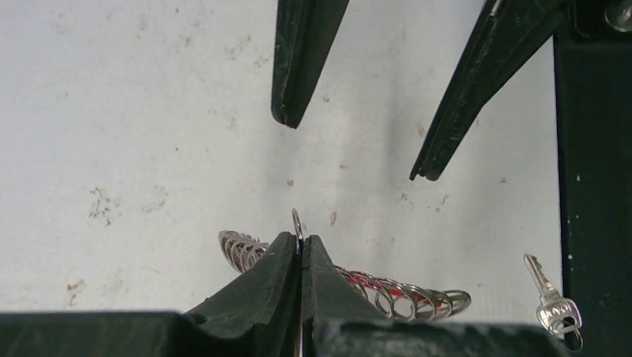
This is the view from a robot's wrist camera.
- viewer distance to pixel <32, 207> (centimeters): 35
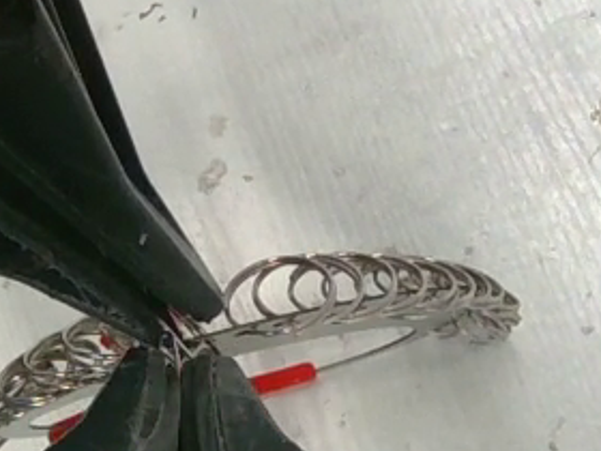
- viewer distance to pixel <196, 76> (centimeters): 31
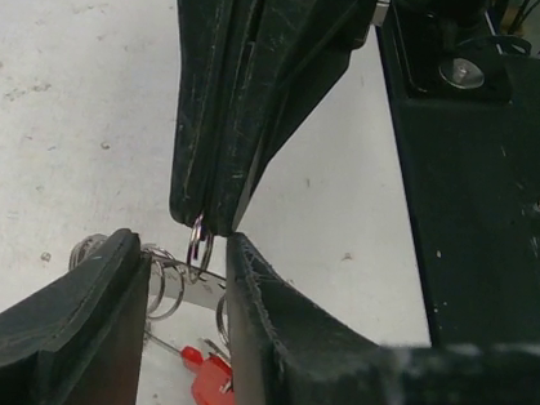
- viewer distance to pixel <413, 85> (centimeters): 38
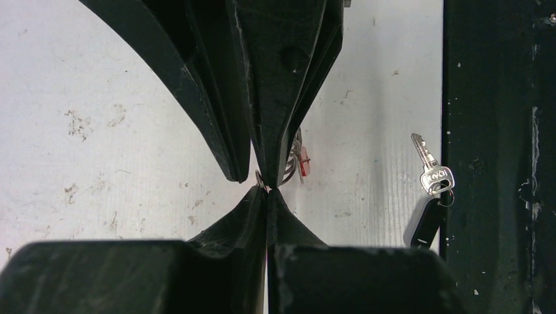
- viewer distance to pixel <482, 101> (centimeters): 23
